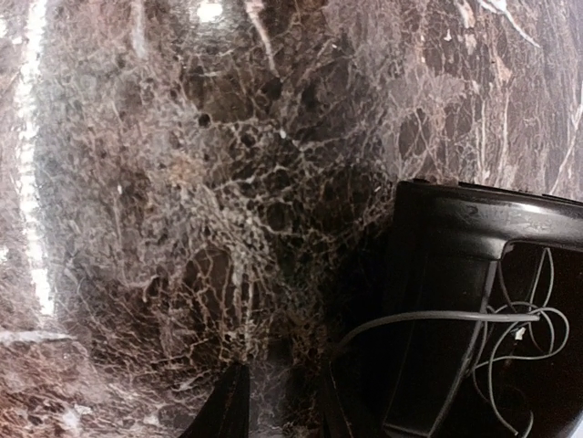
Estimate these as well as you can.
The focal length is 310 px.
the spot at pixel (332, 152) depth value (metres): 0.091
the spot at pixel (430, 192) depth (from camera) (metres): 0.065
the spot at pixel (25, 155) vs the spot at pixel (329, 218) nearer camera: spot at pixel (25, 155)
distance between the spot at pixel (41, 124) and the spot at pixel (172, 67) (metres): 0.037
